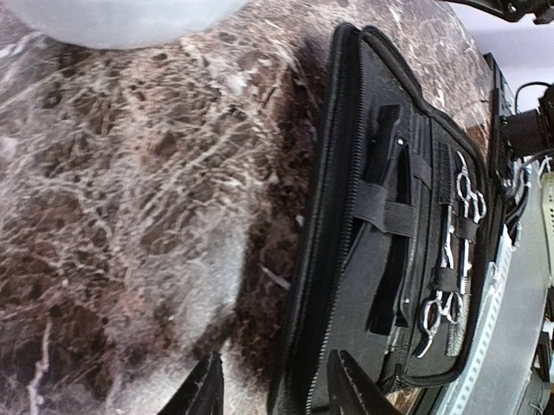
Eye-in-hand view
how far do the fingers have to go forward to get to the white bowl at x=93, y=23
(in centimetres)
1.5 cm.
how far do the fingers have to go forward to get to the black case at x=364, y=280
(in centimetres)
5.5 cm.
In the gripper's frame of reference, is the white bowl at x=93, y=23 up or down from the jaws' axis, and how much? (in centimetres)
Up 10.9 cm.
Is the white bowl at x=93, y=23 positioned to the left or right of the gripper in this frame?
Left.
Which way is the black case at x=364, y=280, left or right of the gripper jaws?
Right.
